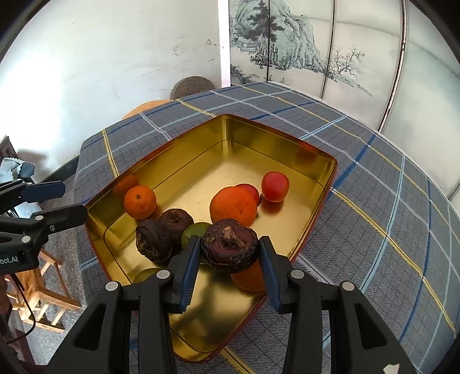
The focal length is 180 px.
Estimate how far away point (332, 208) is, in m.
0.190
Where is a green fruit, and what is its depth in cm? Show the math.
Position in the image: (198, 229)
Edge pixels: (180, 242), (207, 222)
Size in pixels = √((207 - 180)² + (242 - 222)²) = 34 px
Real size ≈ 2.9 cm
Depth = focal length · real size / size in pixels = 180 · 2.9 / 34 = 15.4 cm
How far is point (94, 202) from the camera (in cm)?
14.4
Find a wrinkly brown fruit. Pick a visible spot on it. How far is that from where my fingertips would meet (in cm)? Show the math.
Where the fingertips would meet: at (230, 244), depth ≈ 12.9 cm
Wrinkly brown fruit: at (229, 244), depth ≈ 10.4 cm
Forward = object depth - fingertip depth = 10.4 - 12.9 = -2.5 cm
Right of the fingertips ≈ -0.1 cm
Down from the fingertips ≈ -0.7 cm
Total distance = √(forward² + right² + down²) = √((-2.5)² + (-0.1)² + (-0.7)²) = 2.6 cm
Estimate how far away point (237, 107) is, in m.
0.376
